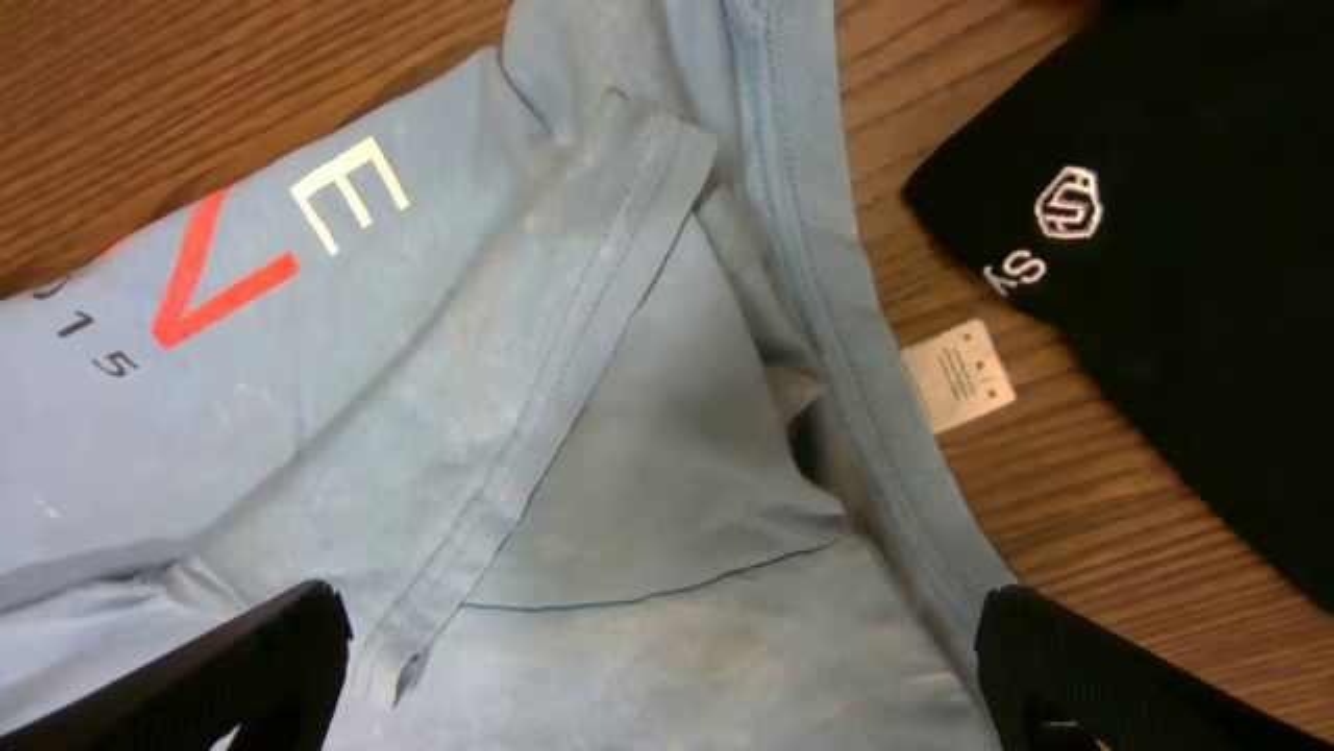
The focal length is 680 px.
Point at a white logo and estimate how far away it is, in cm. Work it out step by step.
Location: (1068, 209)
Endpoints: (1068, 167), (1068, 238)
Size in pixels = 238 − 167 = 71 px
True size ≈ 1.7 cm
Distance from the camera = focal length × true size ÷ size in pixels = 680 × 1.7 ÷ 71 = 16.3 cm
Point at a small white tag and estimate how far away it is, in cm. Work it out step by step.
Location: (955, 372)
Endpoints: (942, 334), (976, 417)
Size in pixels = √((976 − 942)² + (417 − 334)²) = 90 px
True size ≈ 2.6 cm
Distance from the camera = focal length × true size ÷ size in pixels = 680 × 2.6 ÷ 90 = 19.6 cm
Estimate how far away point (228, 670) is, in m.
0.07
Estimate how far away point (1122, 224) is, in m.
0.17
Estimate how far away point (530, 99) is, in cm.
19.8
